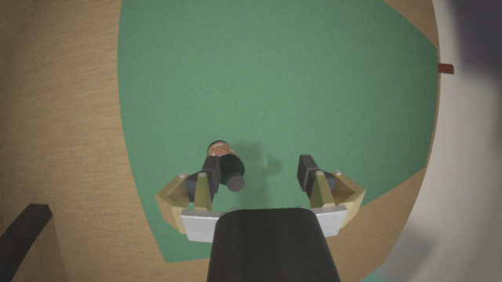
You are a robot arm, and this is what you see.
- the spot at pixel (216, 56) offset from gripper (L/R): 3.1 in to the left
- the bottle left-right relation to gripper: left
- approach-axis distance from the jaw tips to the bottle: 5.2 in
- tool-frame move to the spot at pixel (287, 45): 3.6 in to the right, 5.5 in up, 13.3 in forward
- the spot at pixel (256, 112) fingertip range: 11.6 in
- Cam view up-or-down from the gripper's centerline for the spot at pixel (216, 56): up
